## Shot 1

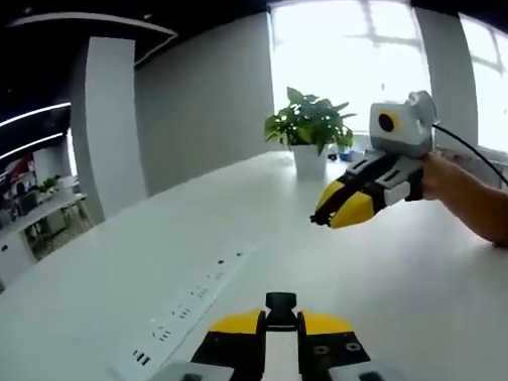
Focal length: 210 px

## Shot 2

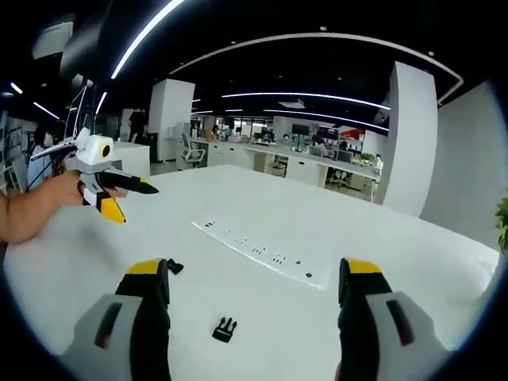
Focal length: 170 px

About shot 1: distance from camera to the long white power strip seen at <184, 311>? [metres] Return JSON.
{"answer_m": 0.232}
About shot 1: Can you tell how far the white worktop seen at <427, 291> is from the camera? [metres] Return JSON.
{"answer_m": 0.183}
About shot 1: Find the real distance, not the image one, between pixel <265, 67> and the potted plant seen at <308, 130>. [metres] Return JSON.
{"answer_m": 1.853}
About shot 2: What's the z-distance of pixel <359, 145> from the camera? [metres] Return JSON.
{"answer_m": 4.436}
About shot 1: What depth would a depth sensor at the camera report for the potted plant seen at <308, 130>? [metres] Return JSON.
{"answer_m": 0.734}
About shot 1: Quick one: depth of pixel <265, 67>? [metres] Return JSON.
{"answer_m": 2.156}
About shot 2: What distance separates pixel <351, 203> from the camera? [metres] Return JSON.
{"answer_m": 0.600}
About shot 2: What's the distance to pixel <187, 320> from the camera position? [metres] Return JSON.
{"answer_m": 0.136}
